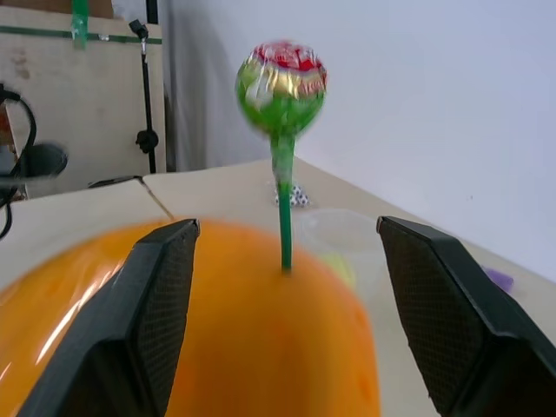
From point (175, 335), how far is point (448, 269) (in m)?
0.060

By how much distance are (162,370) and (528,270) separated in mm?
585

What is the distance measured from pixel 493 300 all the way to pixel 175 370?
0.221 ft

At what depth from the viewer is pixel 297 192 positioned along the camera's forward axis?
664 mm

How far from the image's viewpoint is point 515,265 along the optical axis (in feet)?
1.649

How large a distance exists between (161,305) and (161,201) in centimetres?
60.5

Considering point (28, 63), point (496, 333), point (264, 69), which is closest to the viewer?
point (496, 333)

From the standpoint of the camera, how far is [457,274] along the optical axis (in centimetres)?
6.5

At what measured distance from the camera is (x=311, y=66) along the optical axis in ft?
0.345

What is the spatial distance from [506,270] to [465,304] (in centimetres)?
53.1

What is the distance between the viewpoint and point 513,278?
0.471 m

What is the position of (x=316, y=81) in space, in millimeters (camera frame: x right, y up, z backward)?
(14, 40, -106)

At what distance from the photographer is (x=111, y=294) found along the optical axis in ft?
0.205

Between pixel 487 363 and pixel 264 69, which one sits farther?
pixel 264 69

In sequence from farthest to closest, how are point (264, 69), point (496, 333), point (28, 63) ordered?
point (28, 63) > point (264, 69) > point (496, 333)

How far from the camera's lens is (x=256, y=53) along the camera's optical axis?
104 mm

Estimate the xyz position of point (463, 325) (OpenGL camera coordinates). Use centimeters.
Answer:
(3.5, -2.1, -6.1)

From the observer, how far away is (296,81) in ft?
0.336

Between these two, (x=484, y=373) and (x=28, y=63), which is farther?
(x=28, y=63)

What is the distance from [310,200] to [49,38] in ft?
2.713

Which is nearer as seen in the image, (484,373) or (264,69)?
(484,373)

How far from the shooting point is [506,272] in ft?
1.588

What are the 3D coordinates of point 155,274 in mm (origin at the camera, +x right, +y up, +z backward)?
(-23, -13, -67)
